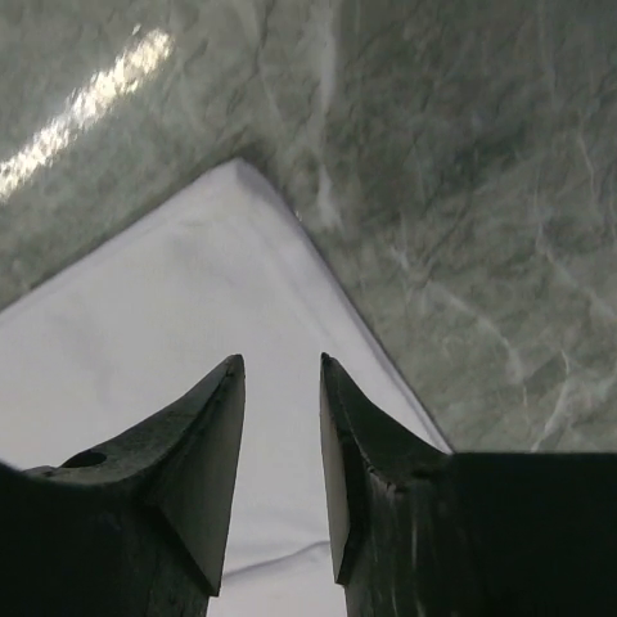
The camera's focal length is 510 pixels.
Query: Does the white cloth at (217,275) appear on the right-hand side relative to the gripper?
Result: No
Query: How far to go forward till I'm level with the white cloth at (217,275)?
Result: The white cloth at (217,275): 45 millimeters.
